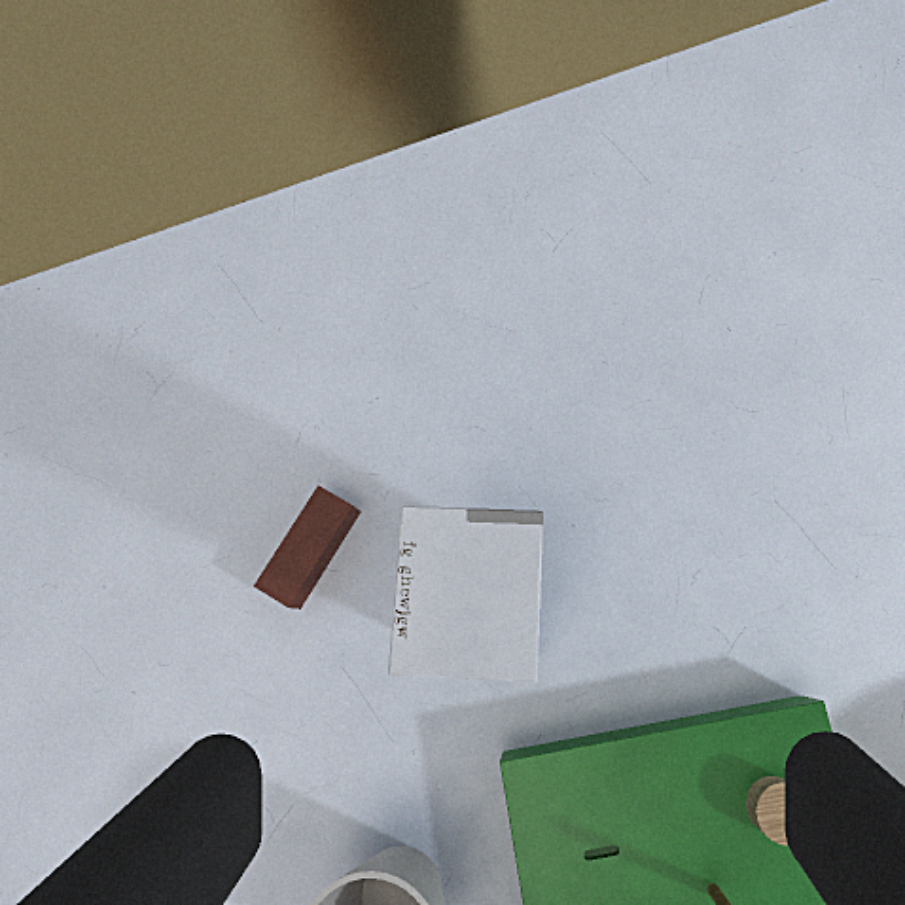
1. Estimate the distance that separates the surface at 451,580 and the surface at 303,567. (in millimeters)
214 millimeters
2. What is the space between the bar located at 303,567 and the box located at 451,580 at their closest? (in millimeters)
71 millimeters
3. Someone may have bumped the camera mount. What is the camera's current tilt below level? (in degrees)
75°
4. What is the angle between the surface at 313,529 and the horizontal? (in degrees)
0°
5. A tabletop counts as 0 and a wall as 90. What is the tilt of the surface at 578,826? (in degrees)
0°
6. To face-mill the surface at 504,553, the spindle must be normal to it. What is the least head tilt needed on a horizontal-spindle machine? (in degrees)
90°
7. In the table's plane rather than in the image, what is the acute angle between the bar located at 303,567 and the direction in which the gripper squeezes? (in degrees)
60°
